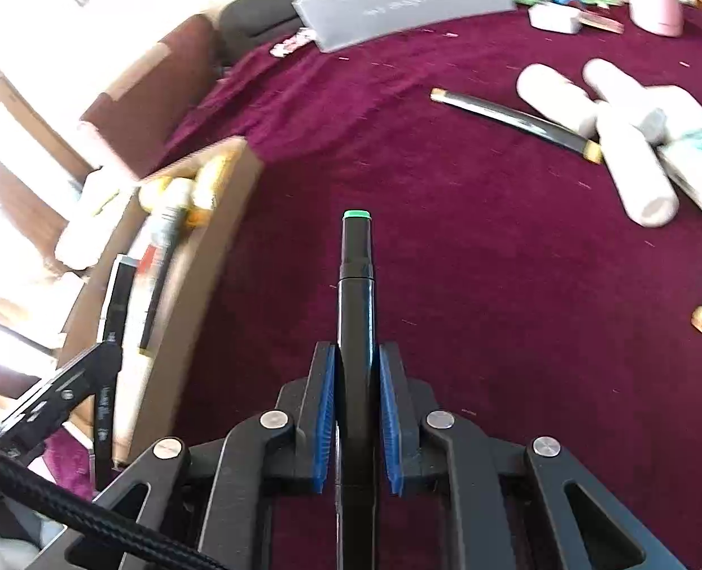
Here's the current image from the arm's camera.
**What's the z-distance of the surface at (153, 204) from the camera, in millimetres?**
~341 mm

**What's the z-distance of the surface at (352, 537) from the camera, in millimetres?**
~87 mm

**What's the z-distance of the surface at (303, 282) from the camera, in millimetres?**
~225 mm

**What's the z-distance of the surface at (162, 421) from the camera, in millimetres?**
~202 mm

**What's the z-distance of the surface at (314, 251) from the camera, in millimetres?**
~235 mm

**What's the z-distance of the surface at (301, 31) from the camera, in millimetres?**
~544 mm

